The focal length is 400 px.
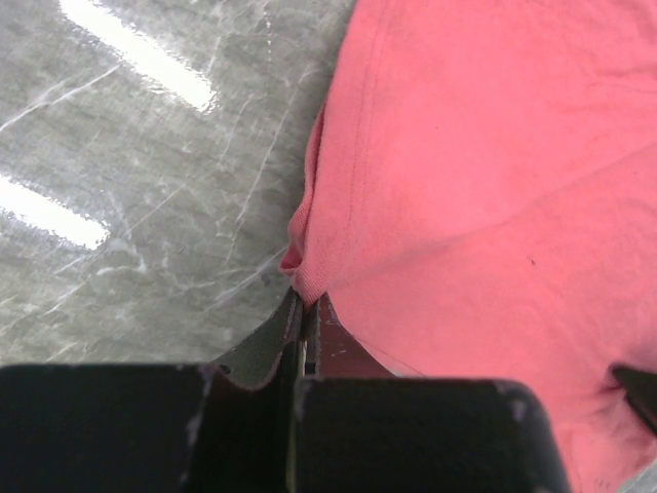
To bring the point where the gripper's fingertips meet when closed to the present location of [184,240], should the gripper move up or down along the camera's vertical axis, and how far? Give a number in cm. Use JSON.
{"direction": "up", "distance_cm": 2.2}

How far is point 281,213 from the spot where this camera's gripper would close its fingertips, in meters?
0.102

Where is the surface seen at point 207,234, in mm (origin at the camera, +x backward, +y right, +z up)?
(-228, -68, 8)

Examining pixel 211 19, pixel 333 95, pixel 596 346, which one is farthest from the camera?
pixel 596 346

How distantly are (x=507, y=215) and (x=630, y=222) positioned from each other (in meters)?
0.156

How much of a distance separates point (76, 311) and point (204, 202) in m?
0.089

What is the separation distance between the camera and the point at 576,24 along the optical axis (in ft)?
0.955

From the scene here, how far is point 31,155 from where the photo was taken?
0.190m

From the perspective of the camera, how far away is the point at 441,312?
0.304 m

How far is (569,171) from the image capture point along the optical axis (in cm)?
32.6

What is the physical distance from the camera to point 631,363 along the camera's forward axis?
414 millimetres

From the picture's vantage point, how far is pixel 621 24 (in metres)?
0.305

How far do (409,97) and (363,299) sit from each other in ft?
0.447

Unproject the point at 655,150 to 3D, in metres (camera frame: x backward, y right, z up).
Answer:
(-0.359, 0.296, 0.089)

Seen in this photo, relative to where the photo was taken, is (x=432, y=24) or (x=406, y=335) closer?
(x=432, y=24)

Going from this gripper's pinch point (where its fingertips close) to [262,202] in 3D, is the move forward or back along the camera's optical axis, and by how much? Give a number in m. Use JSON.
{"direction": "forward", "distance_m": 0.087}

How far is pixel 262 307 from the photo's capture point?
9.87 inches

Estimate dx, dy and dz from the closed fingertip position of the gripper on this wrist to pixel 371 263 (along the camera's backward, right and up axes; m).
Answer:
(-0.120, 0.035, 0.008)

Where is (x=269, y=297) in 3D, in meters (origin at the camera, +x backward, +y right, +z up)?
(-0.251, -0.036, -0.030)

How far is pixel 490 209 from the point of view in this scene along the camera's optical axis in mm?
302

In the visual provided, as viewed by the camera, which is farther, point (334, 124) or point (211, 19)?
point (334, 124)

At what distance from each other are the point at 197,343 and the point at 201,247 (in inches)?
2.34

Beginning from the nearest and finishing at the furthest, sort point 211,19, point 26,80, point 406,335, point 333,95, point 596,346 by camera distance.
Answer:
point 26,80, point 211,19, point 333,95, point 406,335, point 596,346

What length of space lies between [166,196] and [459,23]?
213 mm

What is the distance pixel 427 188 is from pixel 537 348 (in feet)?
0.633

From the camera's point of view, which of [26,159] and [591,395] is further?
[591,395]

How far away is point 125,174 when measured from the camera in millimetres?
206
